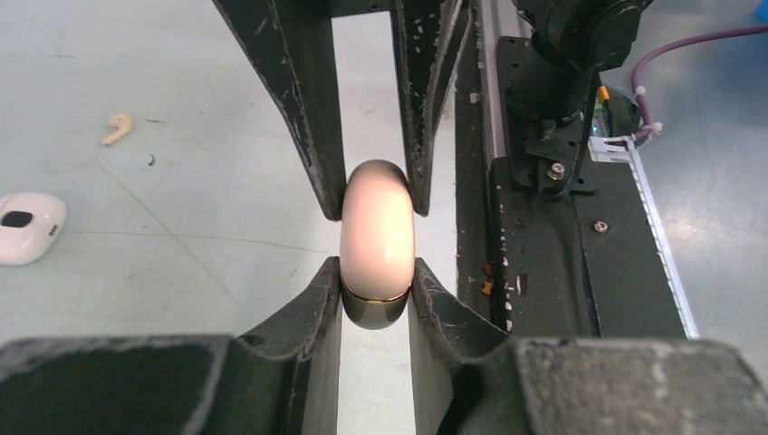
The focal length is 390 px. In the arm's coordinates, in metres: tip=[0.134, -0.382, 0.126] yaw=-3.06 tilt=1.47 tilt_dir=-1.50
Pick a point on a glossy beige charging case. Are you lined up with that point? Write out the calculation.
Glossy beige charging case: pixel (378, 227)
Where the gripper would land if lowered straight down: (380, 264)
Error right in the picture: about -0.001 m
Error up in the picture: about -0.009 m (as if seen from straight overhead; perspective puts the point's pixel above the landing spot)
Picture right, in the arm's axes = (cos(yaw), sin(yaw)) = (cos(-3.06), sin(-3.06)) = (-0.997, -0.082)
Picture up, in the arm's axes = (-sin(yaw), cos(yaw)) = (0.082, -0.997)
Move = error right * picture right + error up * picture up = -0.001 * (-0.997, -0.082) + (-0.009) * (0.082, -0.997) = (0.000, 0.009) m
New position = tip + move = (0.134, -0.382) + (0.000, 0.009) = (0.134, -0.373) m
Length of the move = sqrt(0.000^2 + 0.009^2) = 0.009 m
Lined up (within 0.02 m)? 0.009 < 0.02, so yes
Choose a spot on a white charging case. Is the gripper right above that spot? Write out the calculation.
White charging case: pixel (27, 227)
Where the gripper would land if lowered straight down: (380, 264)
Error right in the picture: about -0.232 m
Error up in the picture: about 0.070 m
Picture right, in the arm's axes = (cos(yaw), sin(yaw)) = (cos(-3.06), sin(-3.06)) = (-0.997, -0.082)
Picture up, in the arm's axes = (-sin(yaw), cos(yaw)) = (0.082, -0.997)
Move = error right * picture right + error up * picture up = -0.232 * (-0.997, -0.082) + 0.070 * (0.082, -0.997) = (0.237, -0.051) m
New position = tip + move = (0.134, -0.382) + (0.237, -0.051) = (0.371, -0.433) m
Length of the move = sqrt(0.237^2 + (-0.051)^2) = 0.242 m
Lined up (within 0.02 m)? 0.242 >= 0.02, so no
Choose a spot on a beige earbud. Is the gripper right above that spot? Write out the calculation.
Beige earbud: pixel (122, 125)
Where the gripper would land if lowered straight down: (380, 264)
Error right in the picture: about -0.220 m
Error up in the picture: about 0.184 m
Picture right, in the arm's axes = (cos(yaw), sin(yaw)) = (cos(-3.06), sin(-3.06)) = (-0.997, -0.082)
Picture up, in the arm's axes = (-sin(yaw), cos(yaw)) = (0.082, -0.997)
Move = error right * picture right + error up * picture up = -0.220 * (-0.997, -0.082) + 0.184 * (0.082, -0.997) = (0.234, -0.165) m
New position = tip + move = (0.134, -0.382) + (0.234, -0.165) = (0.368, -0.547) m
Length of the move = sqrt(0.234^2 + (-0.165)^2) = 0.286 m
Lined up (within 0.02 m)? 0.286 >= 0.02, so no
